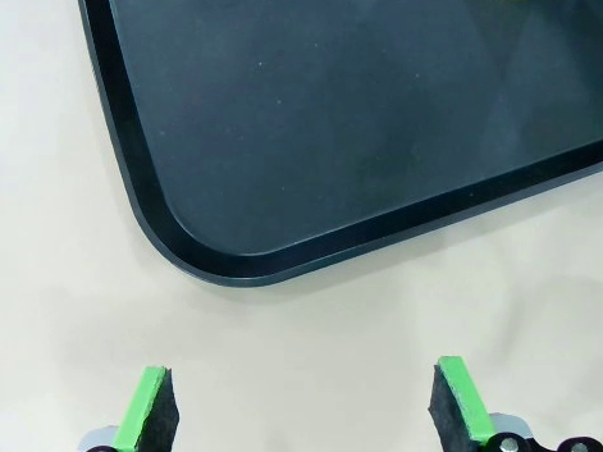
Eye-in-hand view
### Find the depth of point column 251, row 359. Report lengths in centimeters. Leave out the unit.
23.2

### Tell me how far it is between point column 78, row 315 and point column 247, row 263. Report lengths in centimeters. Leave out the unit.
10.5

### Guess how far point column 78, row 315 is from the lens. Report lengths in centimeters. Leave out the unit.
23.8

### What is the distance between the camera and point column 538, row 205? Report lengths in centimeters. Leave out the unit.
22.0

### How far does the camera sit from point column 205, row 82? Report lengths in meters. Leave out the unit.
0.226

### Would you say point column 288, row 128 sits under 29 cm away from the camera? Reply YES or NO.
YES

